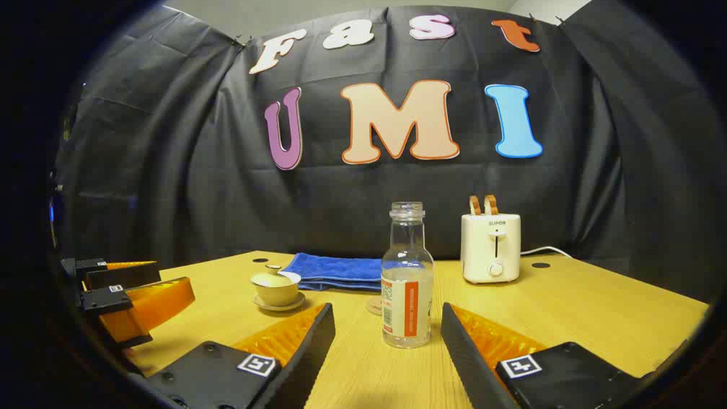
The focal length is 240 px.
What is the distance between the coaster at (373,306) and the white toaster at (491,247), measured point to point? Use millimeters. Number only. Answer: 277
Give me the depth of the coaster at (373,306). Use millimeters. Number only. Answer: 373
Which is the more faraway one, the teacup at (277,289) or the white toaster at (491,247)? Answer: white toaster
